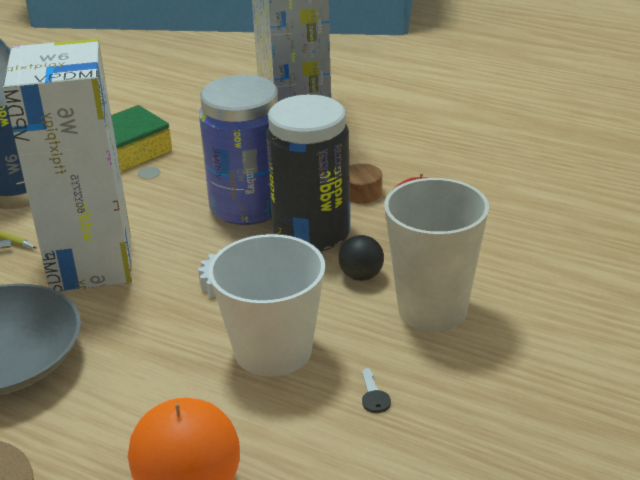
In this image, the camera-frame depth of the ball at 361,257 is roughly 0.87 m.
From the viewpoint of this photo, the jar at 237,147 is 0.92 m away.
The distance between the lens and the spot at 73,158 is 0.83 m.
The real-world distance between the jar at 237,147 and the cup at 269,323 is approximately 0.22 m.
